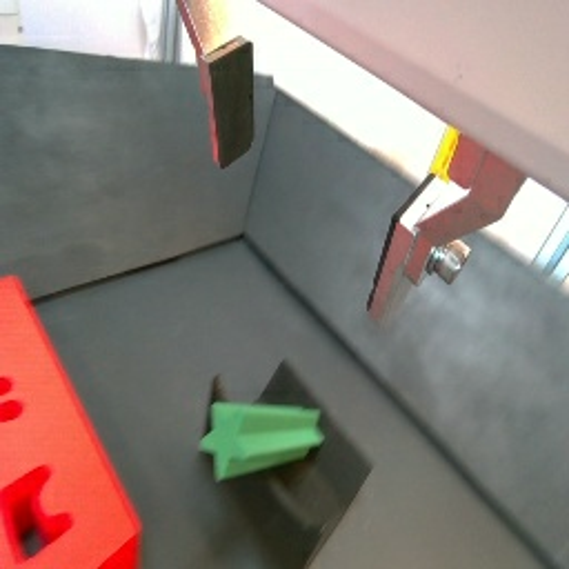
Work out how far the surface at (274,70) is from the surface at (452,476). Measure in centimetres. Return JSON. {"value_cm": 64.2}
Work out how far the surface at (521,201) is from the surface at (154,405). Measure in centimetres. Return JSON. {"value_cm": 52.5}
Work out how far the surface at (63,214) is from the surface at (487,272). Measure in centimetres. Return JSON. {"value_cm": 51.4}
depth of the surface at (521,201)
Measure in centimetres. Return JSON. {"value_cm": 49.3}
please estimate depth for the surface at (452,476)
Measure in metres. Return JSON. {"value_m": 0.386}
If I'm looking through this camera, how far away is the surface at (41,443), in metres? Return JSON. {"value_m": 0.238}
